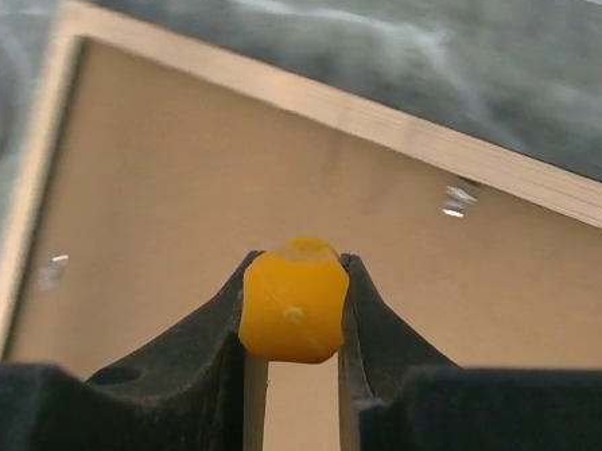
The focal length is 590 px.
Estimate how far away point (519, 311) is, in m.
0.228
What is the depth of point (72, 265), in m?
0.300
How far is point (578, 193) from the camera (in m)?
0.205
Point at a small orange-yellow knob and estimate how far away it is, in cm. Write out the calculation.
Pixel: (295, 279)
Opposite edges: (243, 294), (344, 304)
Span in the image = √((344 − 243)² + (304 − 294)²) = 101 px
True span ≈ 1.6 cm
Depth = focal length × true span / span in the image = 590 × 1.6 / 101 = 9.3 cm
